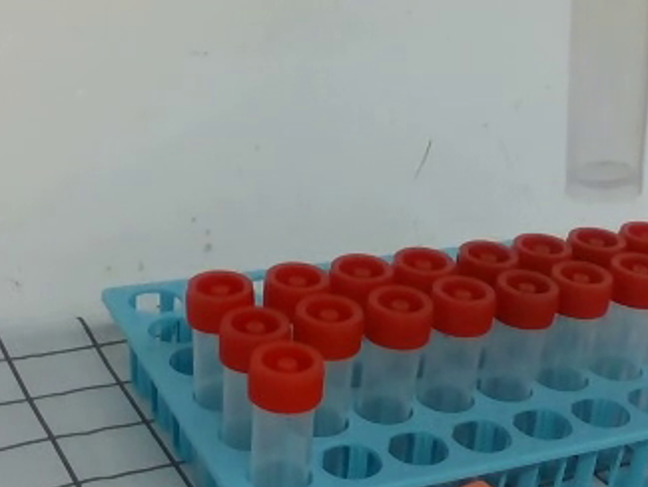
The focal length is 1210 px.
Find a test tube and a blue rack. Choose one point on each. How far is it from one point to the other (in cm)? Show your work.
Test tube: at (216, 292), depth ≈ 50.4 cm
Blue rack: at (633, 432), depth ≈ 54.2 cm
Gap in the image plane ≈ 19.1 cm
Depth gap = 54.2 - 50.4 = 3.8 cm
Straight-line distance = √(gap in the image plane² + depth gap²) = √(19.1² + 3.8²) = 19.5 cm
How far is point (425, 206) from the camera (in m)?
0.776
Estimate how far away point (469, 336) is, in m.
0.521
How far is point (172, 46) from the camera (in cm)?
64.3
